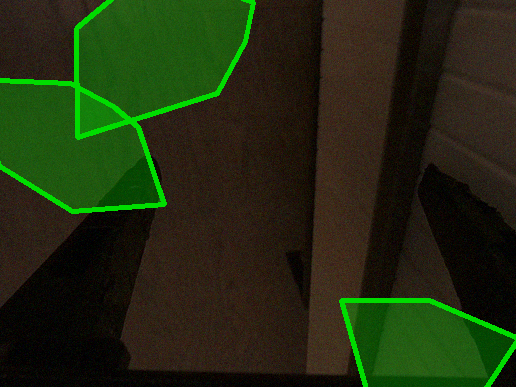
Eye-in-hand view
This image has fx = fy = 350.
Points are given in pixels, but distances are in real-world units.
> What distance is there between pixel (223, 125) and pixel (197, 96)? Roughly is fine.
4 centimetres
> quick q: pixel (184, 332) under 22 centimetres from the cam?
no
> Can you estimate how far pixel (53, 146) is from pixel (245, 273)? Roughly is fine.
29 centimetres
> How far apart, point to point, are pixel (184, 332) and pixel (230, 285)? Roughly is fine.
11 centimetres
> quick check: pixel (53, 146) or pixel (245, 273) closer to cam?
pixel (53, 146)
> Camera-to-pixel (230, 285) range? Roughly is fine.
51 centimetres
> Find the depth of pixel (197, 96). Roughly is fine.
36 centimetres
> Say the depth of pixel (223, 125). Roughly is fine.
38 centimetres
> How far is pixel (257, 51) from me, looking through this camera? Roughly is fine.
35 centimetres
